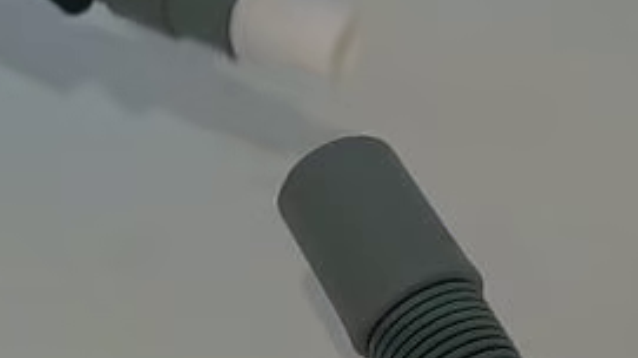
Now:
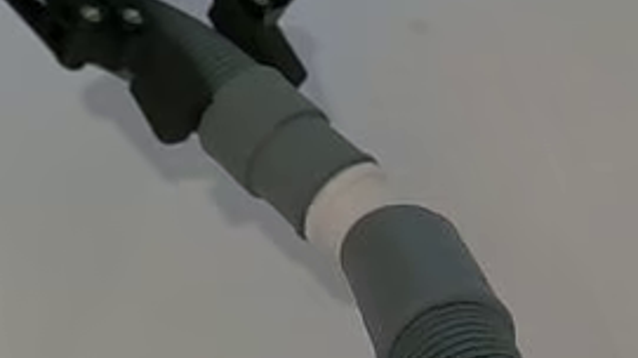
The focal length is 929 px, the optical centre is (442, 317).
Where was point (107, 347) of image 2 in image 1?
out of view
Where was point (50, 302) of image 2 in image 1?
out of view
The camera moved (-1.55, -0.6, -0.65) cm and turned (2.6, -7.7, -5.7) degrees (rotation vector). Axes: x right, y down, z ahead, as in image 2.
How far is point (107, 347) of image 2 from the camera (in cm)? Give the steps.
Same point in image 1: out of view, so can't triangulate
Depth by eye ~ 31.0 cm
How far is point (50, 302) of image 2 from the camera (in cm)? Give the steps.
Same point in image 1: out of view, so can't triangulate
Depth by eye ~ 31.8 cm
